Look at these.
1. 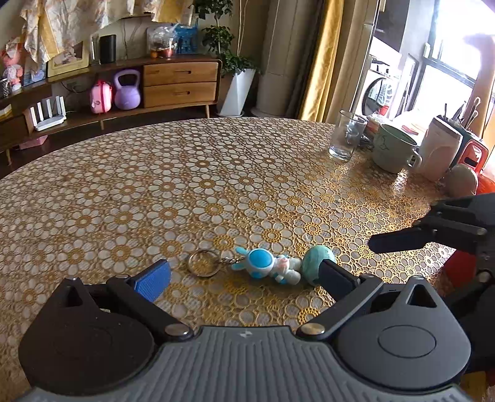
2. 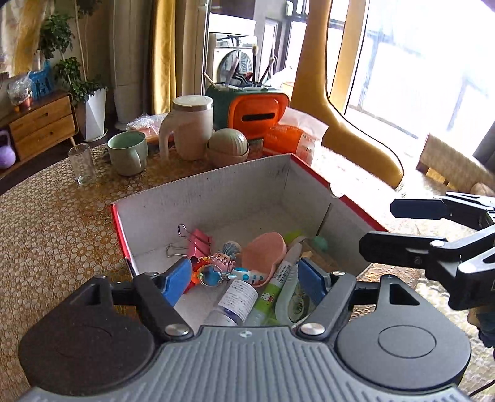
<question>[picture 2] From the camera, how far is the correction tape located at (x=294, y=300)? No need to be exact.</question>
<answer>24 centimetres</answer>
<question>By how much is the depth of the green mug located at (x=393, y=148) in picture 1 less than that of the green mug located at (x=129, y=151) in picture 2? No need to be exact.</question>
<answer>5 centimetres</answer>
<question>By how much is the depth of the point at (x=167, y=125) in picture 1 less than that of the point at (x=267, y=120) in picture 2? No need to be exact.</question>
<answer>17 centimetres</answer>
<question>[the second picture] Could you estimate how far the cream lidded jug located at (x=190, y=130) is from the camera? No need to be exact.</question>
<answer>46 centimetres</answer>
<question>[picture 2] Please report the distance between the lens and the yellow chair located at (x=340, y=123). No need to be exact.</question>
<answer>91 centimetres</answer>
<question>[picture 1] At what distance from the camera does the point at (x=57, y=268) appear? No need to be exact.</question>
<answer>16 centimetres</answer>
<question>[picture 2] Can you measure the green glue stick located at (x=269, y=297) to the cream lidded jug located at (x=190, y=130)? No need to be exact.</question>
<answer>36 centimetres</answer>
